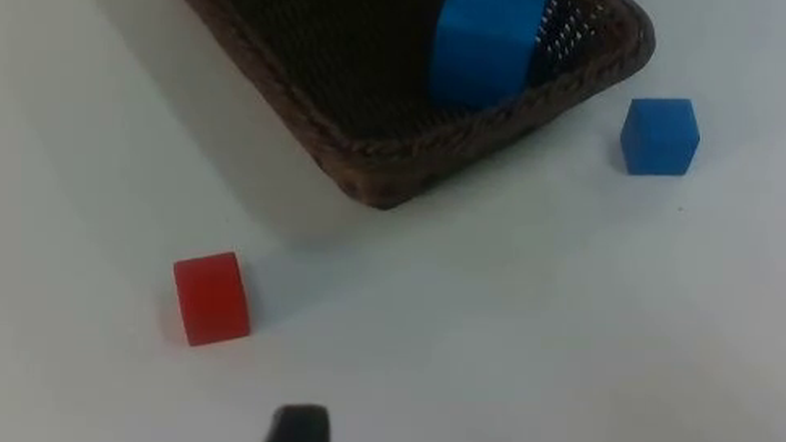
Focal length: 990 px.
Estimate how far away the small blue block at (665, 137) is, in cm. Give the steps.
Actual size ≈ 4.0 cm
Endpoints: (621, 137), (699, 137)
Size in the image = 699 - 621 = 78 px
Distance from the camera = focal length × actual size / size in the image = 990 × 4.0 / 78 = 50.8 cm
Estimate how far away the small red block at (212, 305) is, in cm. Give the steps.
Actual size ≈ 3.8 cm
Endpoints: (204, 257), (219, 340)
Size in the image = √((219 - 204)² + (340 - 257)²) = 84 px
Distance from the camera = focal length × actual size / size in the image = 990 × 3.8 / 84 = 44.8 cm
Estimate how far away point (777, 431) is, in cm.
42.5
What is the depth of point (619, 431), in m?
0.43
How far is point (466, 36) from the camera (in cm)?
49.4
